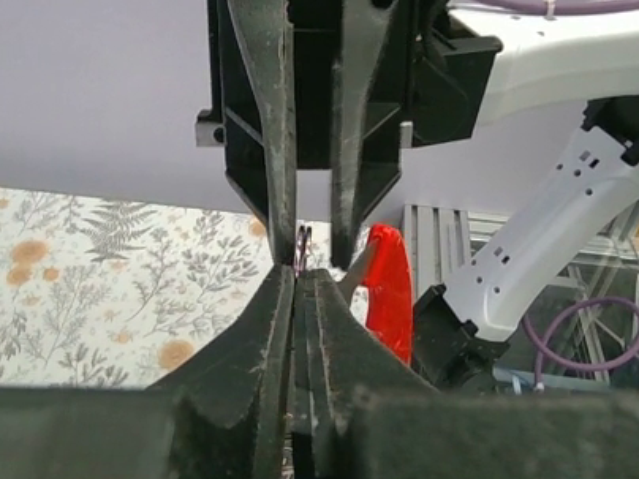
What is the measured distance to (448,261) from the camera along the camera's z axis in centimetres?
80.7

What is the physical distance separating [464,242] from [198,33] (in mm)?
438

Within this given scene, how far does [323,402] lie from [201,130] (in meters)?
0.167

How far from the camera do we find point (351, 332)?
101 millimetres

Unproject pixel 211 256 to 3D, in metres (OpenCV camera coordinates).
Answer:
(-0.140, 0.022, 0.796)

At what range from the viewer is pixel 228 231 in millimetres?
833

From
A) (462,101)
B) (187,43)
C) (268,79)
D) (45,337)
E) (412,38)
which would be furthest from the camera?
(187,43)

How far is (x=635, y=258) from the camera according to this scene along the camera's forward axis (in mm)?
825

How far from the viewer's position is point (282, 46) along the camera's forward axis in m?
0.168

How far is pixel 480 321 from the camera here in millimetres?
534

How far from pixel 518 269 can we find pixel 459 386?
118 millimetres

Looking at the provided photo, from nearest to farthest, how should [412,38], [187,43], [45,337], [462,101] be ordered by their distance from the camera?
[412,38], [462,101], [45,337], [187,43]

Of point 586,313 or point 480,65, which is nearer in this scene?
point 480,65

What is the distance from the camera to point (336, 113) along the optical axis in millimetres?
162

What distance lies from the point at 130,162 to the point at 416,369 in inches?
20.76

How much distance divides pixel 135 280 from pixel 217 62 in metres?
0.599

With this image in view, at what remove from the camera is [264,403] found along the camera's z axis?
0.070m

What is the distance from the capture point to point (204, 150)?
33.71 inches

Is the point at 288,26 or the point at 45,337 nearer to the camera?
the point at 288,26

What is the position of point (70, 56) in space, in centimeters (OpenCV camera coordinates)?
(-32.4, -23.8, 77.7)

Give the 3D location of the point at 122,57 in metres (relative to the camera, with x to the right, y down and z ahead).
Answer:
(-0.253, -0.234, 0.771)

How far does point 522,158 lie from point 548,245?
13.44 inches

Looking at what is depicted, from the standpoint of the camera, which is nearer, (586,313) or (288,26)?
(288,26)
